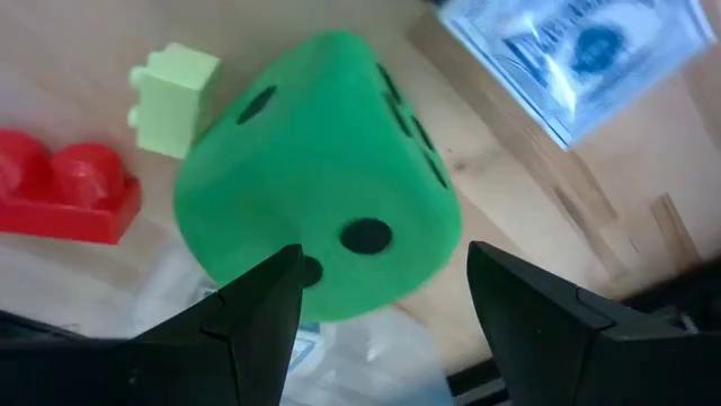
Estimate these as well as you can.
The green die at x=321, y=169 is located 3.6 cm from the end effector's fingertips.
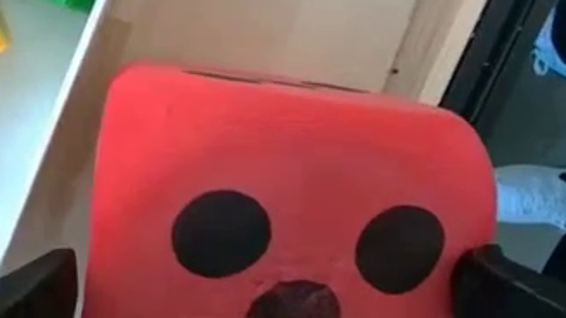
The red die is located 1.0 cm from the end effector's fingertips.
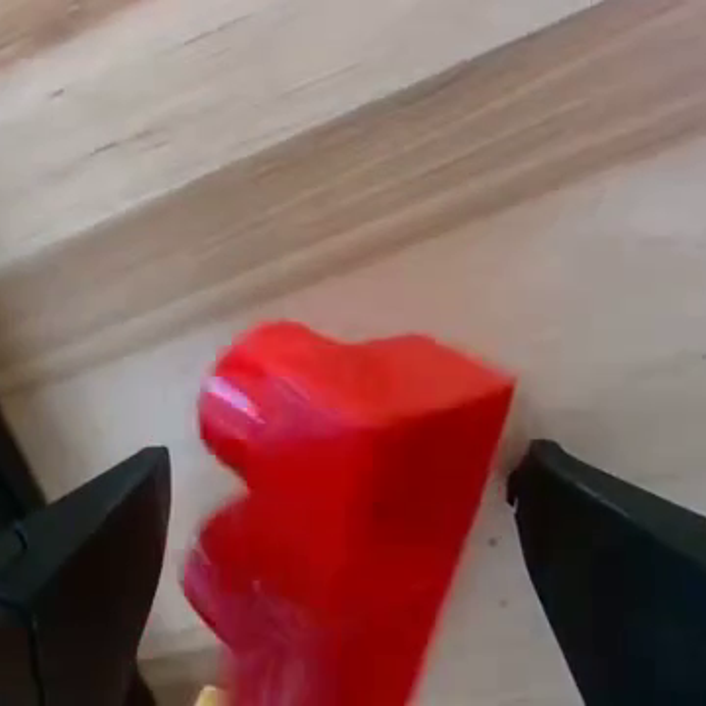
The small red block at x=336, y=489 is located 2.6 cm from the end effector's fingertips.
